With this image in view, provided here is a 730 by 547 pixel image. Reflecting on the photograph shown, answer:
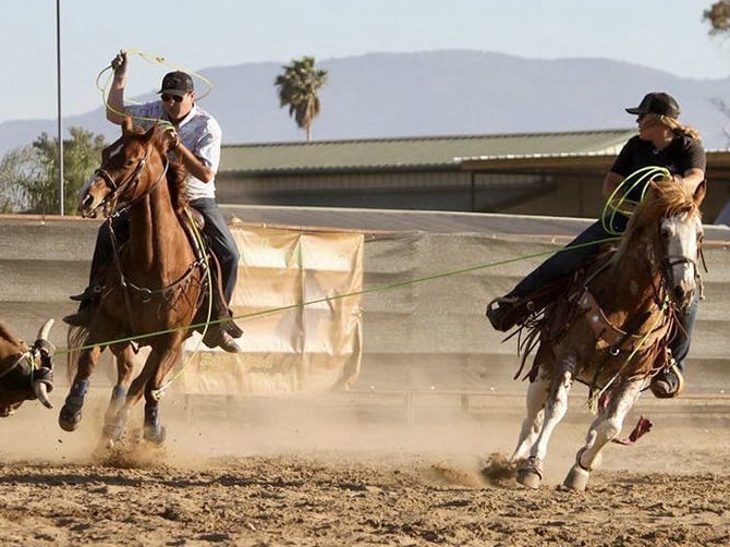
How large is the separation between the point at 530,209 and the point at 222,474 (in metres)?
31.4

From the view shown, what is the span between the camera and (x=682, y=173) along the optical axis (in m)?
9.59

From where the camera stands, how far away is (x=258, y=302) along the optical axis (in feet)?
47.0

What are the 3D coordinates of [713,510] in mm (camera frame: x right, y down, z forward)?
(1991, 1355, 8531)

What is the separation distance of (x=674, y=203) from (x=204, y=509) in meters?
3.32

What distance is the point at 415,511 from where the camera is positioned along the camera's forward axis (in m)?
8.09

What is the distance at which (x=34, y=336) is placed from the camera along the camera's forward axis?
13.5 metres

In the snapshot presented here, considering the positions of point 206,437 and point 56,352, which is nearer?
point 56,352

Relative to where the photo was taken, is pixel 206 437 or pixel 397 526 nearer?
pixel 397 526

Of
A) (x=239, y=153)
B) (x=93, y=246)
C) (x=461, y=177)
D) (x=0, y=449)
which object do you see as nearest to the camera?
(x=0, y=449)

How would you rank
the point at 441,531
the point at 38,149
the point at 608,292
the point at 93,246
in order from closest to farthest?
the point at 441,531 → the point at 608,292 → the point at 93,246 → the point at 38,149

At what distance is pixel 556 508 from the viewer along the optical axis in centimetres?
834

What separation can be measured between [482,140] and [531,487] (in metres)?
42.4

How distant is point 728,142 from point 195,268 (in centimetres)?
4845

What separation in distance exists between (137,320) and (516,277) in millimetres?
6251

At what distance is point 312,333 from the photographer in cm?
1464

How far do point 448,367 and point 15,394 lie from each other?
8.15 meters

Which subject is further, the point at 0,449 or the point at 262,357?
the point at 262,357

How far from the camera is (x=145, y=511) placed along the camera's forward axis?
7.80 m

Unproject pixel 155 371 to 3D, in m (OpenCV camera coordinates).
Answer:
(-1.42, 0.66, 10.13)

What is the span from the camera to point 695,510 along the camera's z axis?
8.52m

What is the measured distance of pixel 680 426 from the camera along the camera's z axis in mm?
15984

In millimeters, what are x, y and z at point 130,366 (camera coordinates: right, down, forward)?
(-1686, 669, 10740)
